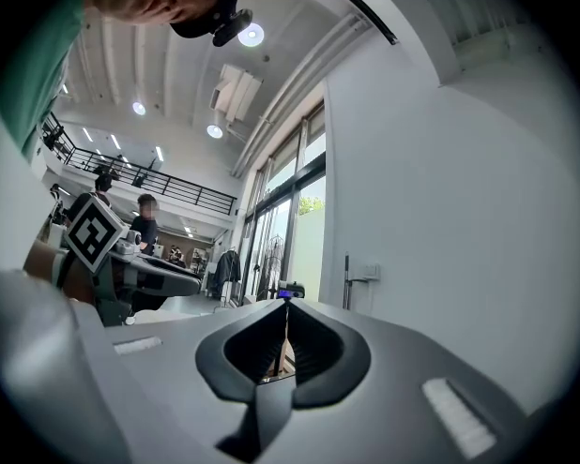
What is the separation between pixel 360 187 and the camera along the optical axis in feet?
2.920

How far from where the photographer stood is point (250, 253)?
3147 mm

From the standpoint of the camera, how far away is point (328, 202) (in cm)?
110.6

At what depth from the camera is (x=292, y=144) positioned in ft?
9.947

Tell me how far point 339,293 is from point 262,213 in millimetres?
2715

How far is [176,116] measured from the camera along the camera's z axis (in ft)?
11.953

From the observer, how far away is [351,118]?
109.2 centimetres

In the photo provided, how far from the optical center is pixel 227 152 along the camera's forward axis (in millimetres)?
4878

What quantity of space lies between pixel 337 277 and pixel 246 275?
2.589 metres

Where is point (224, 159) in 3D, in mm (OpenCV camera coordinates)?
(-2521, -2787, 4844)

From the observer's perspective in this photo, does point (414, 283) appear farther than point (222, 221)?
No

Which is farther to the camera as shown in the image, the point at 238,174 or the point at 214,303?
the point at 238,174

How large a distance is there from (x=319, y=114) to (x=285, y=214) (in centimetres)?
223.3

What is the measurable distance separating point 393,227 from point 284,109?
374.0 cm

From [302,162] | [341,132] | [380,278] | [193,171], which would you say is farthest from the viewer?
[193,171]

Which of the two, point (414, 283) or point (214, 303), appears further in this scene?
point (214, 303)

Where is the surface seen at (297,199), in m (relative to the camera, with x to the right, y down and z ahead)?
(0.124, -0.511, 2.164)

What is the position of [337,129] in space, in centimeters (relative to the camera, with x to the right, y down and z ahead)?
(49.4, -106.1, 124.2)

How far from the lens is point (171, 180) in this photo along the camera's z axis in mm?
3844

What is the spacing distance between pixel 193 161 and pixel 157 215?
8.142ft

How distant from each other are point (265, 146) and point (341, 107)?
9.619ft

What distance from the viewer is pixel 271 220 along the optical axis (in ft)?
8.982

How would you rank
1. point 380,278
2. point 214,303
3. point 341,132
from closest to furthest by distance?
point 380,278
point 341,132
point 214,303
